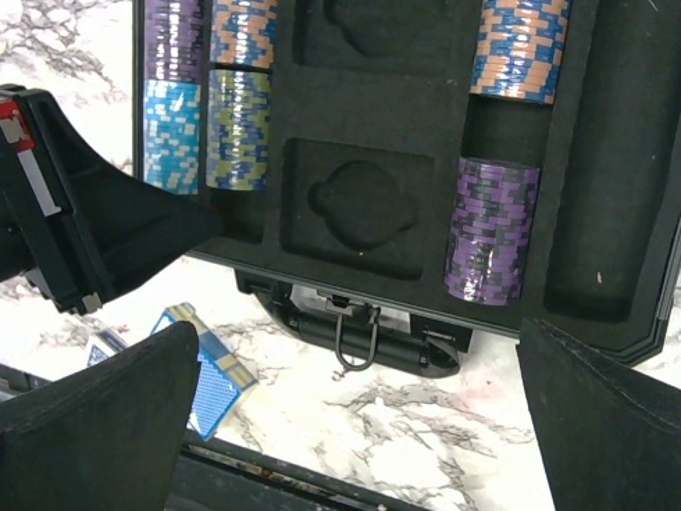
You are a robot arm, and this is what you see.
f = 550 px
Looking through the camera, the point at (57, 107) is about 23.6 cm away.
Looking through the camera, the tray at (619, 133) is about 25.2 cm away.
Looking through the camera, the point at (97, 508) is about 9.8 cm away.
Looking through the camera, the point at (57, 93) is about 47.4 cm away.
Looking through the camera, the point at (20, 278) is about 54.8 cm away.
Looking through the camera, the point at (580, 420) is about 10.0 cm away.
